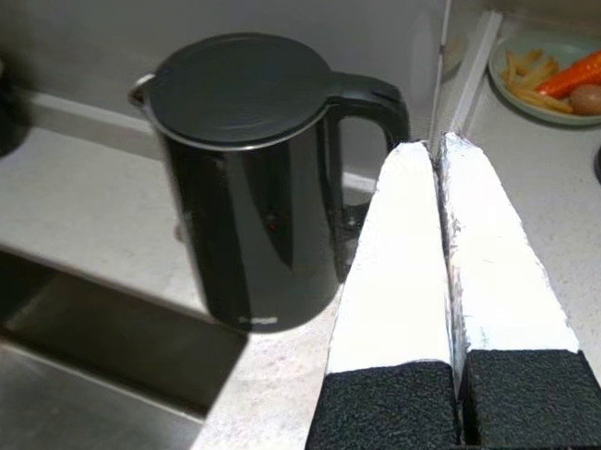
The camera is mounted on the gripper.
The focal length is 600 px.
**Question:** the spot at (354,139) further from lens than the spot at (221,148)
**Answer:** Yes.

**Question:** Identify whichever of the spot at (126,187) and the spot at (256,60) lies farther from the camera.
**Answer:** The spot at (126,187).

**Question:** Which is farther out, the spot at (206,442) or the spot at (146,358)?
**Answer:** The spot at (146,358).

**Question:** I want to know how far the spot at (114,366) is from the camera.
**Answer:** 0.738 m.

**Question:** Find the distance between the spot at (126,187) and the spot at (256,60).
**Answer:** 0.289 m.

